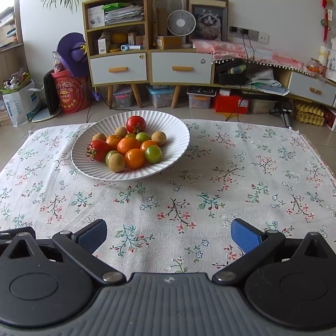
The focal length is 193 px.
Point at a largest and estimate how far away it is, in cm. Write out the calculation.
Location: (128, 146)
Opposite edges: (117, 150), (137, 139)
Apparent size = √((137 − 117)² + (150 − 139)²) = 23 px
Actual size ≈ 3.7 cm
Distance from the camera = focal length × actual size / apparent size = 193 × 3.7 / 23 = 31.0 cm
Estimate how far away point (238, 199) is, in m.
0.272
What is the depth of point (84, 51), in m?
0.959
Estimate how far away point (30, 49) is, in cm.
104.0
